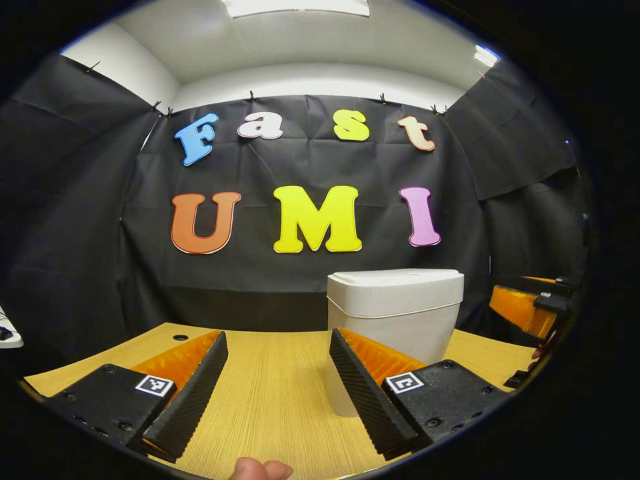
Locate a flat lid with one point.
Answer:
[395,277]

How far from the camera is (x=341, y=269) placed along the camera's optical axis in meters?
0.80

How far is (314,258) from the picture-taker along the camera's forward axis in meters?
0.79

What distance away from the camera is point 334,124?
89.4 cm

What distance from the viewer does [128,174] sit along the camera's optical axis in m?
0.62

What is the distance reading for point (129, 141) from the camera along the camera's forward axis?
1.909 feet

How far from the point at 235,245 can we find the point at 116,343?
720mm

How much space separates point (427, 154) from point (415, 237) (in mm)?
492

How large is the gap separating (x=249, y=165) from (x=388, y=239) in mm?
674

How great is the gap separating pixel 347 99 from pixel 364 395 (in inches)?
51.28

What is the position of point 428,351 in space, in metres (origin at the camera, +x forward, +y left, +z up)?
(0.243, -0.169, -0.179)

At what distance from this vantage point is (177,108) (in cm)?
81.1

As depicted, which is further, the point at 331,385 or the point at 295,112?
the point at 295,112

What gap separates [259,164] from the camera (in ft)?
2.68

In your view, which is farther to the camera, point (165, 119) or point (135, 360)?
point (165, 119)

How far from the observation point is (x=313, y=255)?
2.581 feet

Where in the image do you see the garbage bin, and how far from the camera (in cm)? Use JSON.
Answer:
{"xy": [395, 307], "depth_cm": 23.0}

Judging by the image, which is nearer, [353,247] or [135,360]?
[135,360]

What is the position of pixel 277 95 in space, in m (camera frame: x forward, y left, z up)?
(0.909, 0.188, 0.913)

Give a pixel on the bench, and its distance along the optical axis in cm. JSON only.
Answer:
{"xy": [270, 393], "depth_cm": 31.0}
